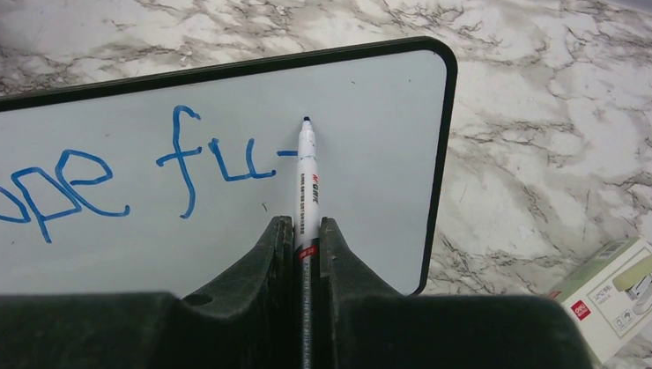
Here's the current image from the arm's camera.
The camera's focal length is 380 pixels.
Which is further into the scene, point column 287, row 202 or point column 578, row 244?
point column 578, row 244
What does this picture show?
A dark gripper is holding a white marker over a whiteboard with blue handwriting on it, on a marble-patterned surface.
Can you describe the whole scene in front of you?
A whiteboard with a dark rounded frame lies on a white and grey marble-patterned surface, with blue letters written across it. My dark gripper holds a white marker with a blue tip over the board. A small white and green box sits at the lower right.
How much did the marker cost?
I can't tell the marker's price from a photo.
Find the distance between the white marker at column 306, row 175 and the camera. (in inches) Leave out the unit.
6.2
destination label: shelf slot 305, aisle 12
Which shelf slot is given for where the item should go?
Shelf slot 305
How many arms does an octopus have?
Eight arms
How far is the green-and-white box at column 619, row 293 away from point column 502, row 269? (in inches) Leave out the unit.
3.6
